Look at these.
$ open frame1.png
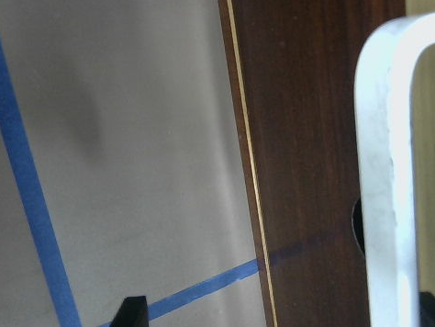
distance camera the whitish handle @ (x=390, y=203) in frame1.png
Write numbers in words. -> Eleven centimetres.
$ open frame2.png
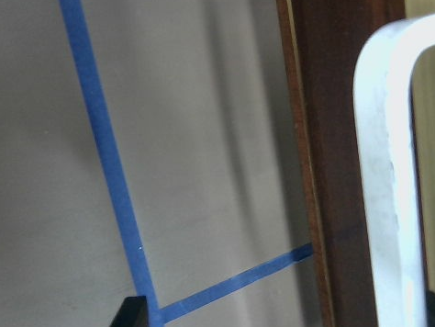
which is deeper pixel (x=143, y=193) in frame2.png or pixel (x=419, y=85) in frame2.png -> Pixel (x=143, y=193) in frame2.png.
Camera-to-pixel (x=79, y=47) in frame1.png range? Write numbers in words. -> Twenty-two centimetres.
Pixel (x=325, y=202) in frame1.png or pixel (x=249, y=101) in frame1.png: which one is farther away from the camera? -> Pixel (x=249, y=101) in frame1.png.
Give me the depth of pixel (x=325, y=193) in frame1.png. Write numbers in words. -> Twenty centimetres.
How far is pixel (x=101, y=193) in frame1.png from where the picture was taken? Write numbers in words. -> Twenty-three centimetres.
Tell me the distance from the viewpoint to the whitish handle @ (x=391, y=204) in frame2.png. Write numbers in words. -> Thirteen centimetres.
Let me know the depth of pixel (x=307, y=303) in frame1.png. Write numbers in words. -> Twenty-four centimetres.
